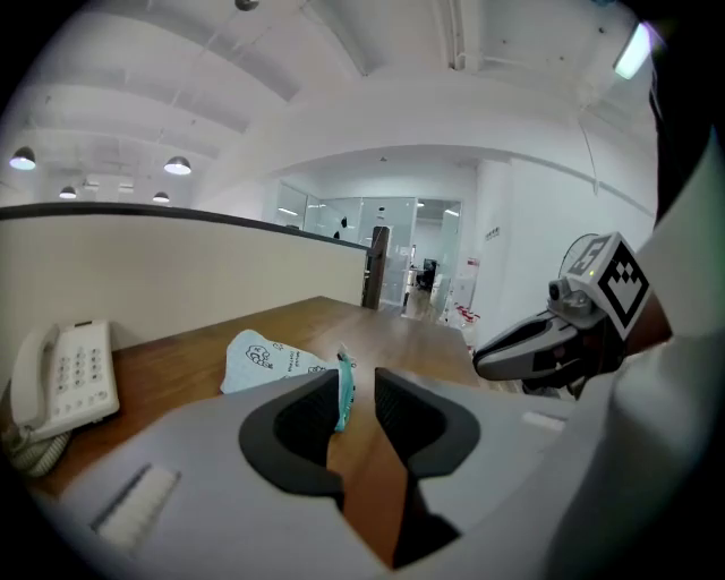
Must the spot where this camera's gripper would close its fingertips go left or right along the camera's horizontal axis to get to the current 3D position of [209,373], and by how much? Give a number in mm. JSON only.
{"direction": "left", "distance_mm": 255}

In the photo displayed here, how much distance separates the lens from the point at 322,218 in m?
4.167

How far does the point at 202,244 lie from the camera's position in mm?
297

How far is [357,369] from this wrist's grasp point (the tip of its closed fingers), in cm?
21.3

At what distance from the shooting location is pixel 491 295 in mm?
1614

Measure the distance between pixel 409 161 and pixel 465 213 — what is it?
159.1cm

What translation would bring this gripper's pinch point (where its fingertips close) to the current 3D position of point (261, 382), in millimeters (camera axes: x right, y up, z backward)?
(-138, -71, -81)

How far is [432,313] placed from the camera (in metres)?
3.393

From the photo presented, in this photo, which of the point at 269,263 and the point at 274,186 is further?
the point at 274,186

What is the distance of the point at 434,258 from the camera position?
152.93 inches

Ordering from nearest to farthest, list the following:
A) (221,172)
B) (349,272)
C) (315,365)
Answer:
(315,365), (349,272), (221,172)

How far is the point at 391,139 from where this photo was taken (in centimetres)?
149.7

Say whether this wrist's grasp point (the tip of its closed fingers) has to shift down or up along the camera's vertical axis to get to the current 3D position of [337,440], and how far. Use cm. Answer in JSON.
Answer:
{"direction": "down", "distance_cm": 12.3}

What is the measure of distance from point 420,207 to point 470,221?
3.913 ft

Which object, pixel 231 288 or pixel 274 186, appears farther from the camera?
pixel 274 186

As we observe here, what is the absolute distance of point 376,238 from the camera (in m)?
1.756

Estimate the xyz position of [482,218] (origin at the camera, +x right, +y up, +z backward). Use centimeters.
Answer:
(197.3, 113.0, -230.9)

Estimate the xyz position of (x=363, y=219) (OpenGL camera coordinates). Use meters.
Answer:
(0.075, 1.593, -3.799)

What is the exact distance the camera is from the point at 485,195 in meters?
2.149

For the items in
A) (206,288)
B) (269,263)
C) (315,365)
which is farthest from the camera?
(269,263)

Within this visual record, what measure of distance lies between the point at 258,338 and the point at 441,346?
0.423 m

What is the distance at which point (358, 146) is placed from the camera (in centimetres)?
165.4

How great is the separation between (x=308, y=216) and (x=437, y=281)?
11.332ft

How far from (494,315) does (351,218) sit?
11.434 feet

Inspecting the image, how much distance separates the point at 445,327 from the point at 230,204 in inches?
164.23

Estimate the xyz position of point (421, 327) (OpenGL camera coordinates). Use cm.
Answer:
(20.5, -13.3, -53.8)

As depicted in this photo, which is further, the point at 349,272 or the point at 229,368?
the point at 349,272
